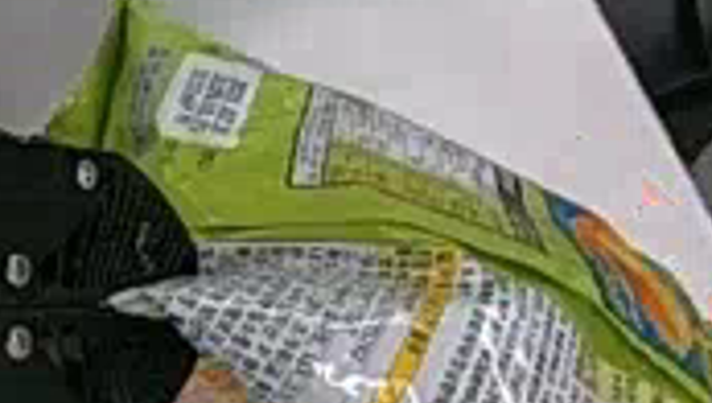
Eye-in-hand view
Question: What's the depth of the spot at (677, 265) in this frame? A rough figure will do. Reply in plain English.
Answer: Around 50 cm.

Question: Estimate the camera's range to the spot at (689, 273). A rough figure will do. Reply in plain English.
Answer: 51 cm from the camera.

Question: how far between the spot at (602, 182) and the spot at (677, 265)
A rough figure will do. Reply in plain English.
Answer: Approximately 8 cm.

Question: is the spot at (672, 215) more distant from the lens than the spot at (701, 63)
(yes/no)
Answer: no

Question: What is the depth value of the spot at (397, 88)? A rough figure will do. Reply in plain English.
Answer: Looks like 39 cm.

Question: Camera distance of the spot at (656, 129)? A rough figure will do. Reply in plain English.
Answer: Close to 52 cm.

